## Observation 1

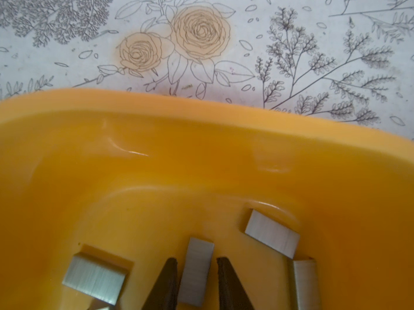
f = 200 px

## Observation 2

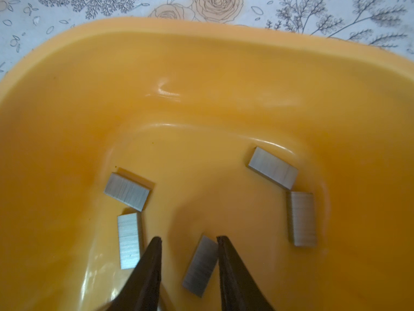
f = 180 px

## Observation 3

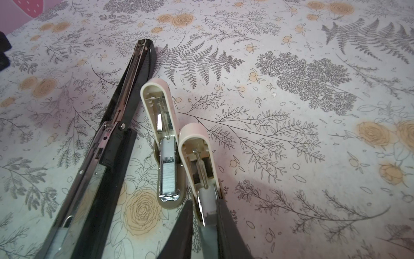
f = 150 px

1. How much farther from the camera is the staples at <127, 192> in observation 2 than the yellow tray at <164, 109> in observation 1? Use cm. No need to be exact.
6 centimetres
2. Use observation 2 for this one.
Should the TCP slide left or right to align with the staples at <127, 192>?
left
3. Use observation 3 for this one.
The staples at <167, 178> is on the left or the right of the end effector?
left
